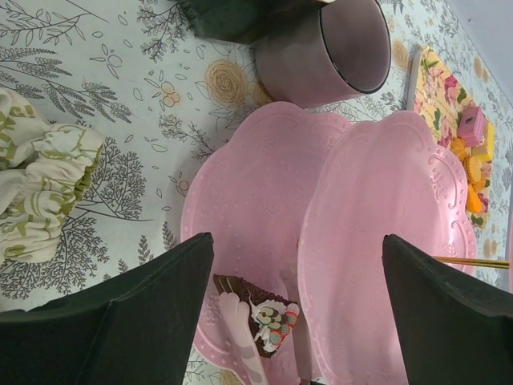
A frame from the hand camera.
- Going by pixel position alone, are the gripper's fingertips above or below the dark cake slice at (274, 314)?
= above
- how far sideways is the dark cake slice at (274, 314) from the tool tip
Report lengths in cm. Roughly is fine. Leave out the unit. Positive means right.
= -2
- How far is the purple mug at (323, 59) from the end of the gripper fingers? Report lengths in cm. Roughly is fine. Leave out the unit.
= 15
